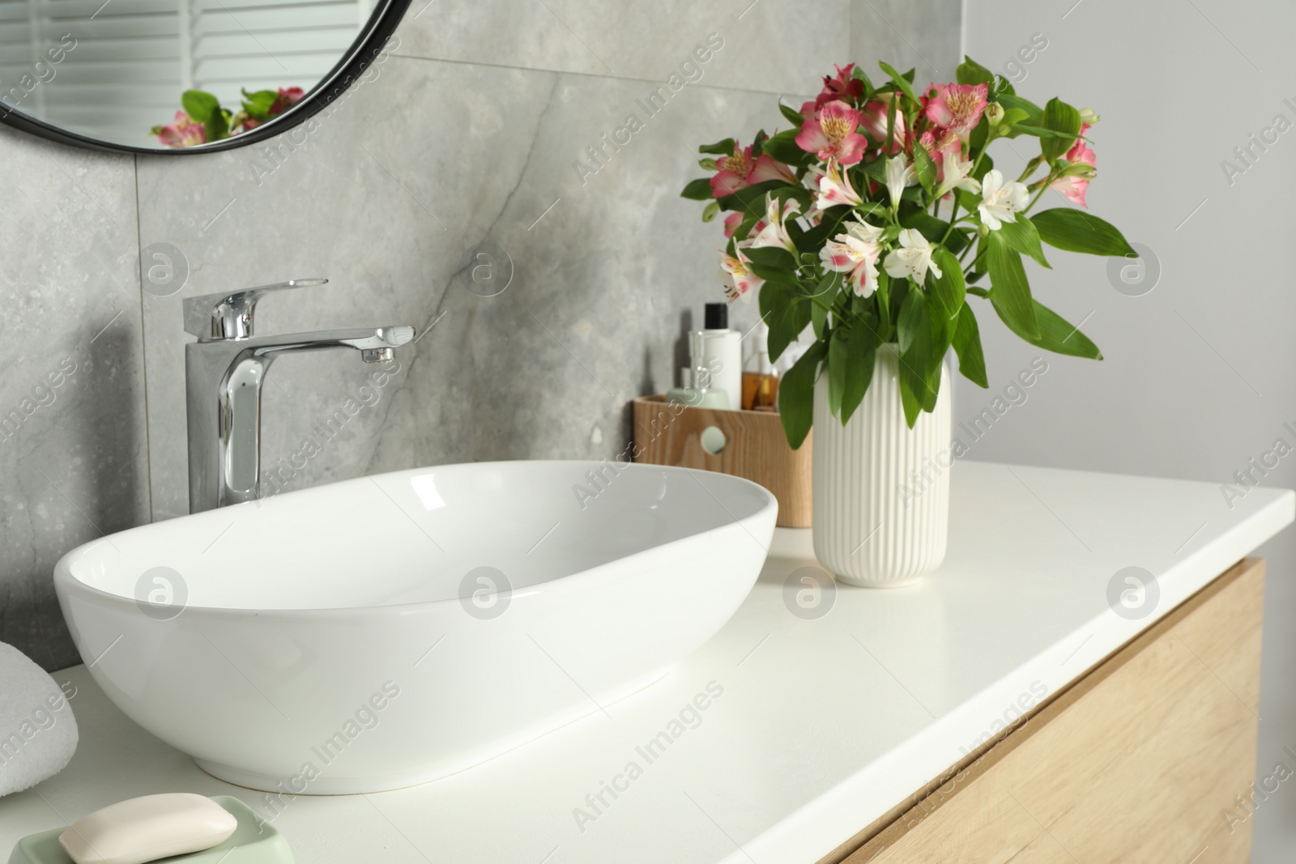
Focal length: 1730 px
Out of the surface at (725,551) and the white ribbed vase, which is closer in? Answer: the surface at (725,551)
The cosmetic bottle @ (721,354) and the surface at (386,385): distance? Give it in feet. Answer: 1.2 feet
how far is it the bouquet of alstroemeria @ (901,229) to the wooden toiletry holder @ (736,453)
Give it in feet. Answer: 1.2 feet
Which one is farther, camera-wise: the cosmetic bottle @ (721,354) or the white vessel sink? Answer: the cosmetic bottle
Quick check: how far is the white ribbed vase @ (883,482) from the white vessel sink @ (407,611)? Give it in feet. Answer: 1.6 feet
how far is the surface at (725,551) from the surface at (334,652) in real life
Give it in feet. Answer: 0.9 feet
Quick one: the wooden toiletry holder or the surface at (1266,394), which is farther out from the camera? Answer: the surface at (1266,394)
